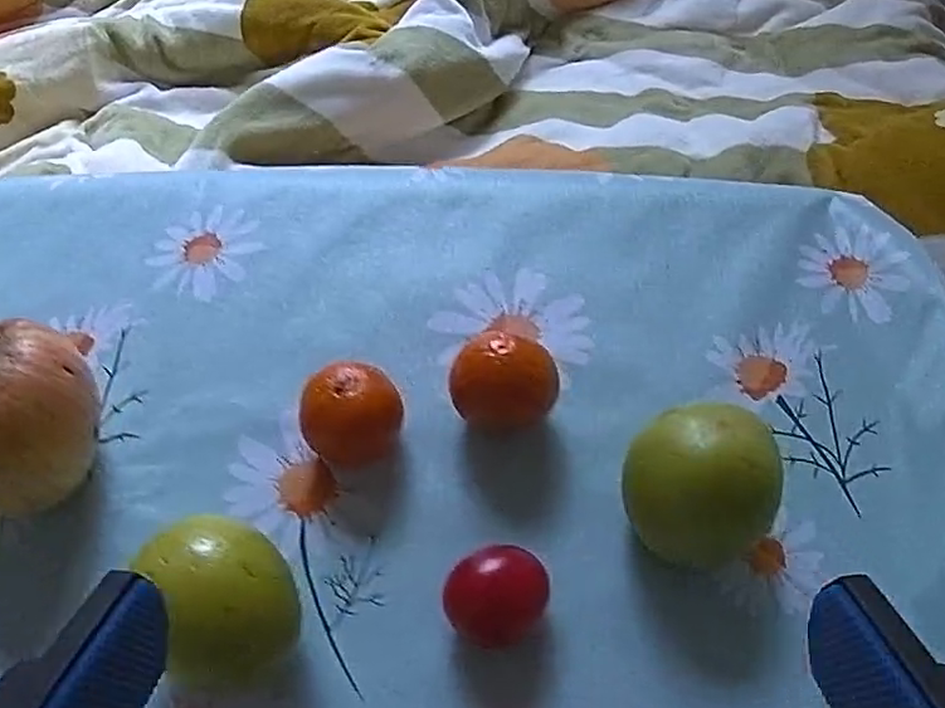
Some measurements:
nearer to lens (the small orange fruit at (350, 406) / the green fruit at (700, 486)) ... the green fruit
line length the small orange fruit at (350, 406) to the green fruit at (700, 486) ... 11.6 cm
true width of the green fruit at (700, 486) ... 5.0 cm
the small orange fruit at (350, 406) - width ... 3.6 cm
